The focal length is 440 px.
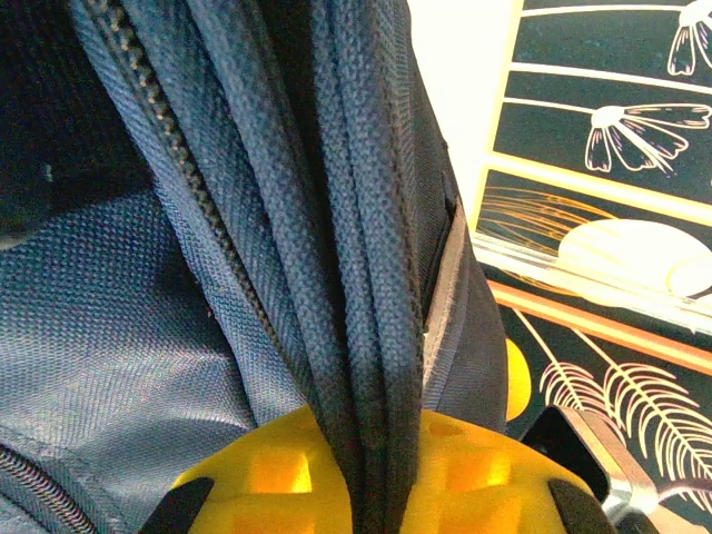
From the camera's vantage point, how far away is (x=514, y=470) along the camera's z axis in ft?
0.22

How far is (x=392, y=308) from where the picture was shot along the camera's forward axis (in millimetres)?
70

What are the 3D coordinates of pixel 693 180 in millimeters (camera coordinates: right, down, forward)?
(466, -122, 597)

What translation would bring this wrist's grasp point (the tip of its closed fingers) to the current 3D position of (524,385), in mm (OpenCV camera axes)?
(320, 184, 733)

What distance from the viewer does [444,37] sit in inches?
22.39

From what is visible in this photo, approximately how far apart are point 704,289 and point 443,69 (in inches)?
24.12

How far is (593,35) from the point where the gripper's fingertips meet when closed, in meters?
0.56

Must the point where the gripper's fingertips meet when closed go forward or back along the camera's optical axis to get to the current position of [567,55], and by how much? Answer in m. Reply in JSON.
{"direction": "forward", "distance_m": 0.429}

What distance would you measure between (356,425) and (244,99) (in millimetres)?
55

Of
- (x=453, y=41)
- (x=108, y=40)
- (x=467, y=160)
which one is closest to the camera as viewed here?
(x=108, y=40)

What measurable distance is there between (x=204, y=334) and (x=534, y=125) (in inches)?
25.45

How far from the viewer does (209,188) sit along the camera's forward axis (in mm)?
70

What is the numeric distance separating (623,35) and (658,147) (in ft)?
0.57

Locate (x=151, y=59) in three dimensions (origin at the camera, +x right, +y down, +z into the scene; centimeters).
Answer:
(-2.8, -2.9, 6.1)

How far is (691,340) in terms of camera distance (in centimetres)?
82.1

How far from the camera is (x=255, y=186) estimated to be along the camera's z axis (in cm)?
6.9

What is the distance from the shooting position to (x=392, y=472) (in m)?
0.07

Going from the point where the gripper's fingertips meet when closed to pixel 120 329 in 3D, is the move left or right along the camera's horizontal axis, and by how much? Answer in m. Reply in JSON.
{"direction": "left", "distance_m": 0.052}

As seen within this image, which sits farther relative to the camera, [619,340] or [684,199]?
[619,340]

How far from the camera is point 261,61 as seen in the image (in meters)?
0.06

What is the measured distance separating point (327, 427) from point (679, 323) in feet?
3.20

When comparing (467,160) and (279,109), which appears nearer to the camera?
(279,109)

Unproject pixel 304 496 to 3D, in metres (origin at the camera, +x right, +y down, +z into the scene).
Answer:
(-0.007, 0.031, 0.060)

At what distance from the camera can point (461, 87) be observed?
0.63m

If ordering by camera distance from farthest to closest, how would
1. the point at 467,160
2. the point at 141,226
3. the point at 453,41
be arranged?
1. the point at 467,160
2. the point at 453,41
3. the point at 141,226

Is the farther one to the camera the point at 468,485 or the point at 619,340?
the point at 619,340
